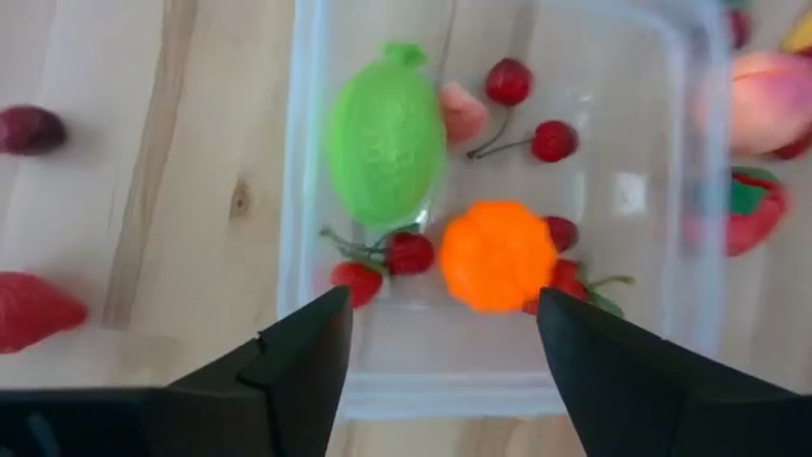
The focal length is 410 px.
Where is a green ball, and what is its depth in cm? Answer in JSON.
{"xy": [385, 140], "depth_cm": 15.5}
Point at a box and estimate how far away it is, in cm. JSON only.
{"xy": [311, 254], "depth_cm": 14.2}
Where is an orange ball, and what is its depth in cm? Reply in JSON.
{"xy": [499, 254], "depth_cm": 17.6}
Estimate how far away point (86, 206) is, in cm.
18.1
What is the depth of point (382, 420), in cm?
20.6
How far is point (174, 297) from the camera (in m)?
0.19
